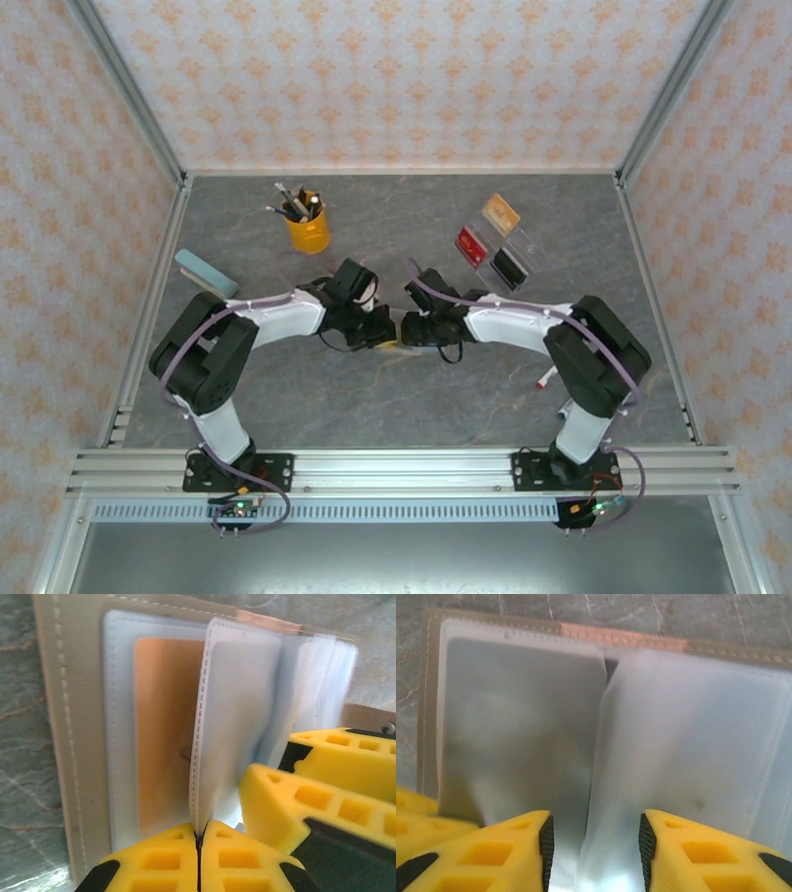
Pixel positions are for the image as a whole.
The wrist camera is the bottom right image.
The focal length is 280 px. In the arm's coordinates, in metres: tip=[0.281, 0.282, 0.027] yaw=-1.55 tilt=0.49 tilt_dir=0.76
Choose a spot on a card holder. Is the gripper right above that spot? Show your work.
Card holder: at (428, 705)
Going straight down, the gripper lands at: (600, 818)
Offset right in the image ≈ -0.083 m
Offset up in the image ≈ 0.037 m
Image right, in the arm's axes = (cos(yaw), sin(yaw)) = (cos(-1.55), sin(-1.55)) = (0.021, -1.000)
Image up, in the arm's axes = (-sin(yaw), cos(yaw)) = (1.000, 0.021)
Move = offset right × image right + offset up × image up = -0.083 × (0.021, -1.000) + 0.037 × (1.000, 0.021) = (0.035, 0.084) m
Target = tip + move = (0.281, 0.282) + (0.035, 0.084) = (0.316, 0.366) m
Length of the move = √(0.035² + 0.084²) = 0.091 m
Lined up (within 0.02 m)? 0.091 ≥ 0.02, so no
